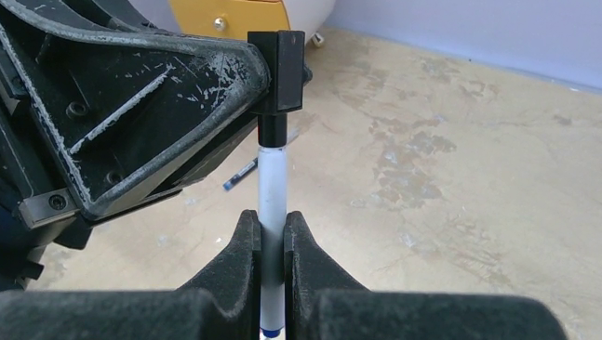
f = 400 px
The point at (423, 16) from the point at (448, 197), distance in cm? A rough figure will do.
About 35 centimetres, straight-line.
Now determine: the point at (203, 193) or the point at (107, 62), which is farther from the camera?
The point at (203, 193), I'd say.
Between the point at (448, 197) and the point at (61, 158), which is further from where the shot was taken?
The point at (448, 197), by depth.
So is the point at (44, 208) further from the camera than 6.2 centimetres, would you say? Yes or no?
yes
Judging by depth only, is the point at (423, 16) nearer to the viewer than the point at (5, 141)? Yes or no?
no
